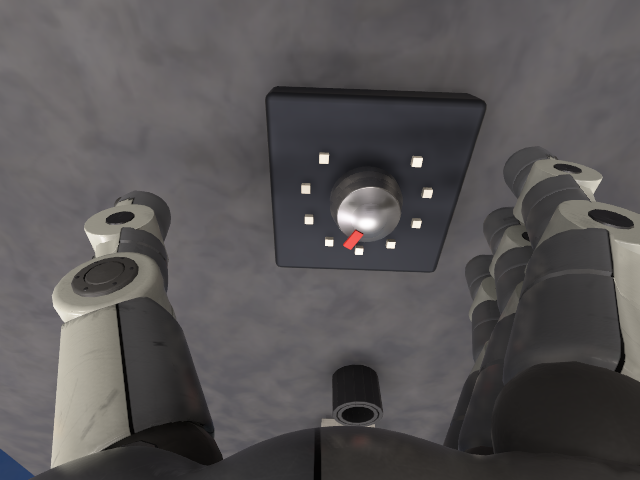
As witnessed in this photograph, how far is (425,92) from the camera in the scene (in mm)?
192

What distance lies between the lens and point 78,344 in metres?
0.077

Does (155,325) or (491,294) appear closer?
(155,325)

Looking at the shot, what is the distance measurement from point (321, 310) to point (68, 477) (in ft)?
0.928

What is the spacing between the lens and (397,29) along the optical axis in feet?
0.594

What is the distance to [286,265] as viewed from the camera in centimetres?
24.4

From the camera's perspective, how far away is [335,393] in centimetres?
35.2

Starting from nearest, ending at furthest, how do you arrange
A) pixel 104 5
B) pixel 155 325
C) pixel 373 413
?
pixel 155 325
pixel 104 5
pixel 373 413

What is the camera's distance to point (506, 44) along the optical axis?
0.604 ft

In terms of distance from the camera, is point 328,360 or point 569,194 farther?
point 328,360

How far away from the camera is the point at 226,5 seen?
0.578 feet

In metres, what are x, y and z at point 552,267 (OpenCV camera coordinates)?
(0.051, 0.006, 0.068)

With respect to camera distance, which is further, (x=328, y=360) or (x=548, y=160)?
(x=328, y=360)

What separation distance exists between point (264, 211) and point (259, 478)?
22.9cm

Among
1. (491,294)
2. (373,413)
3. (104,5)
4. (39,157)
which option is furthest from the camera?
(373,413)

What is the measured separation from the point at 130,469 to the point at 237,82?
0.681 ft

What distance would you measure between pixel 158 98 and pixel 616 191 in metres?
0.340

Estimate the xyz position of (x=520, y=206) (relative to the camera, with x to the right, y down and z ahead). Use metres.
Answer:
(0.079, -0.013, 0.122)

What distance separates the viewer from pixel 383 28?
181mm

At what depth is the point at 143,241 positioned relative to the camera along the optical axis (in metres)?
0.118

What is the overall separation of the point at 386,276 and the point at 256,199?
0.138m

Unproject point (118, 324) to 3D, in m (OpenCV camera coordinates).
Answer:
(-0.052, 0.022, 0.080)

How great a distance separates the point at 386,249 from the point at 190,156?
161 millimetres
